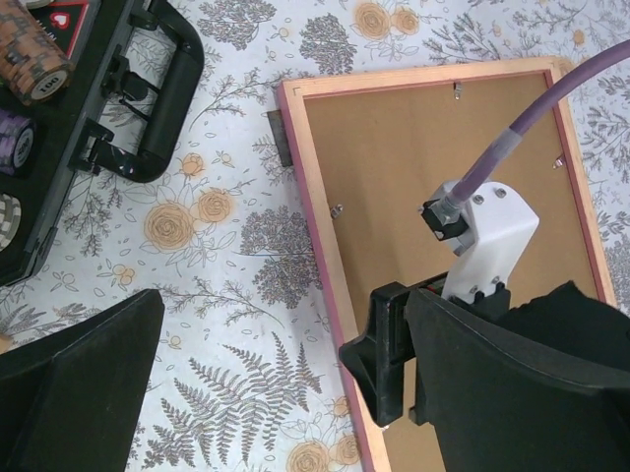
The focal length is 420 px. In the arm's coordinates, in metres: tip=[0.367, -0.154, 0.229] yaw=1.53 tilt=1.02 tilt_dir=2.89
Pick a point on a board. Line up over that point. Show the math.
Board: pixel (391, 130)
Going straight down, the gripper lands at: (204, 291)
Offset right in the picture ≈ 0.175 m
Offset up in the picture ≈ 0.158 m
Picture right, in the arm's axes = (cos(yaw), sin(yaw)) = (cos(1.53), sin(1.53)) = (0.041, 0.999)
Picture up, in the arm's axes = (-sin(yaw), cos(yaw)) = (-0.999, 0.041)
Move = offset right × picture right + offset up × picture up = 0.175 × (0.041, 0.999) + 0.158 × (-0.999, 0.041) = (-0.151, 0.181) m
Goal = tip + move = (0.367, -0.154) + (-0.151, 0.181) = (0.216, 0.027) m
Length of the move = √((-0.151)² + 0.181²) = 0.236 m
Already lined up (within 0.02 m)? 0.236 ≥ 0.02, so no
